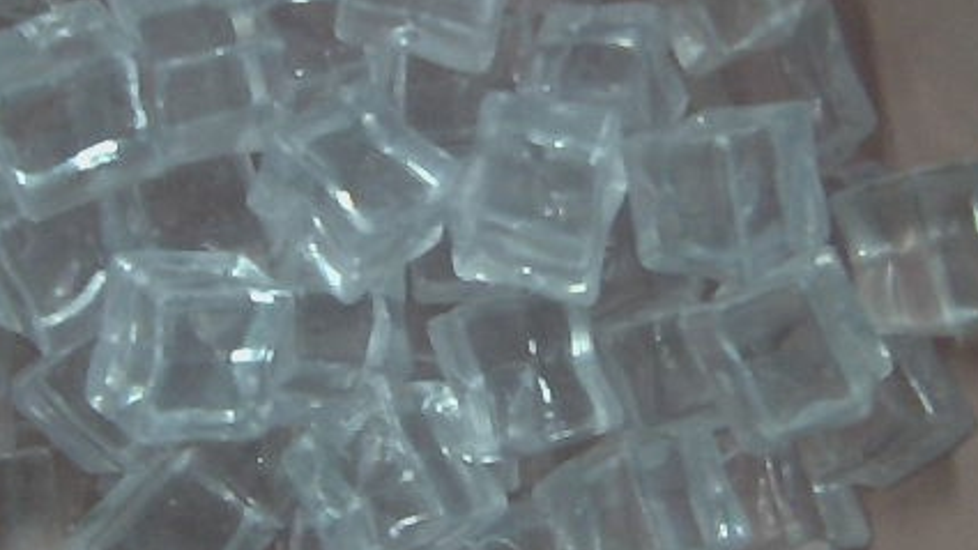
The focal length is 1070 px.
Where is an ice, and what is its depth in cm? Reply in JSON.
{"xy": [942, 240], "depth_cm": 15.9}
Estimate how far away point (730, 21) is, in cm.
16.7
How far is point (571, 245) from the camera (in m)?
0.161
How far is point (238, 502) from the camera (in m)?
0.167
